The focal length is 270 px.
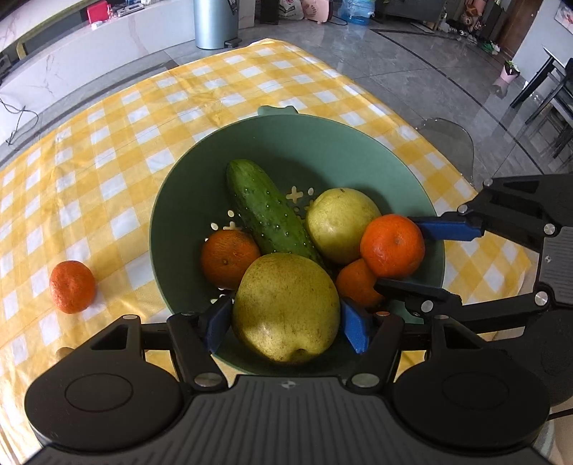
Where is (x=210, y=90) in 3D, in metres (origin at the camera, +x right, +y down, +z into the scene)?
(-0.113, -0.218, 0.337)

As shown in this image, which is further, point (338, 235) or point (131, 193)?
point (131, 193)

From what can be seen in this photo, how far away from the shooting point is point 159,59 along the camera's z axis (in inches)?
43.16

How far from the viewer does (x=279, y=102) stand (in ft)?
1.10

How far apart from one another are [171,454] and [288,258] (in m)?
0.12

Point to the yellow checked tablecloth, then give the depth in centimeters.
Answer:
(107, 160), 26.5 centimeters

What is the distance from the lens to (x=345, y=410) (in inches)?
1.94

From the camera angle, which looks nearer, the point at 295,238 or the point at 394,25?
the point at 295,238

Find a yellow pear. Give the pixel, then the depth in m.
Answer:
(340, 221), 0.194 m

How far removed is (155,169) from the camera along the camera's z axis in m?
0.27

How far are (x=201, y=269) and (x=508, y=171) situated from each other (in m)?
1.54

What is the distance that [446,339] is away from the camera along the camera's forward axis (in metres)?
0.08

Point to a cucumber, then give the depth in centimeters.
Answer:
(268, 210), 19.8 centimeters

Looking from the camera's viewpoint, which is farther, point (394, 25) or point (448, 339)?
point (394, 25)

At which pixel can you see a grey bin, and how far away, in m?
(215, 21), 1.006 m

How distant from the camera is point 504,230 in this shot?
119 millimetres

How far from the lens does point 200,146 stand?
0.18 metres

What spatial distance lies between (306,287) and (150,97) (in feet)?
1.22

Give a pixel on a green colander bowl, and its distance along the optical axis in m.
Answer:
(272, 140), 0.219 m

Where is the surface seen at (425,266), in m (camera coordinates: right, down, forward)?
(0.098, 0.019, 0.172)

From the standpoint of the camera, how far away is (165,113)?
1.005ft

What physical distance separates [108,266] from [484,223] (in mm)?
304
